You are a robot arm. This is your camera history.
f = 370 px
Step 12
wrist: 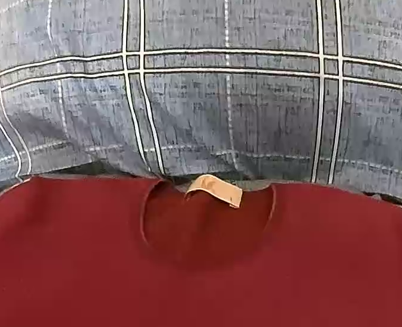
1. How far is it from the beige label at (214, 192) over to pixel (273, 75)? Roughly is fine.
roughly 10 centimetres
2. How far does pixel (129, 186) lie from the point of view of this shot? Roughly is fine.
roughly 29 centimetres
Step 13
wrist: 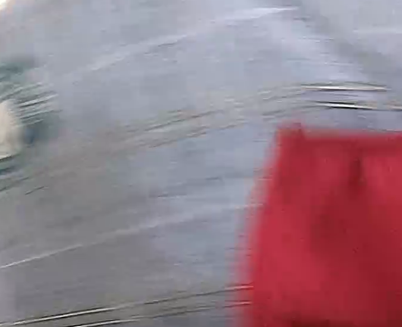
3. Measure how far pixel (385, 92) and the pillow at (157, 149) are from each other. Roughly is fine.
roughly 20 centimetres
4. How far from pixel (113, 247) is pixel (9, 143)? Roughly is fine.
roughly 16 centimetres
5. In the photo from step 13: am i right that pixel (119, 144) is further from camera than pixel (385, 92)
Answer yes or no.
yes
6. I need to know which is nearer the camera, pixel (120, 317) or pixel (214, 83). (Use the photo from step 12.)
pixel (120, 317)
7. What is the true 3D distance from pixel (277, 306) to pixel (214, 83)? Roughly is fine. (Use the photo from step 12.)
roughly 18 centimetres
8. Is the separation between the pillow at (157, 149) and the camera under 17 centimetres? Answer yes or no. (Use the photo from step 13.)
no
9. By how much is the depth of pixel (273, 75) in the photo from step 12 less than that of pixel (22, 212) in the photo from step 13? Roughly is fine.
8 centimetres
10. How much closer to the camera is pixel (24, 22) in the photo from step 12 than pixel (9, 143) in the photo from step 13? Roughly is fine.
5 centimetres
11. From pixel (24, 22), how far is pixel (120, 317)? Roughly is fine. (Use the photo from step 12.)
roughly 28 centimetres
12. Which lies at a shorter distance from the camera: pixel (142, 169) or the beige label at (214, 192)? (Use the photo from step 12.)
the beige label at (214, 192)
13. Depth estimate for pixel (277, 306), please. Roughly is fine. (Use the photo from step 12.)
roughly 17 centimetres
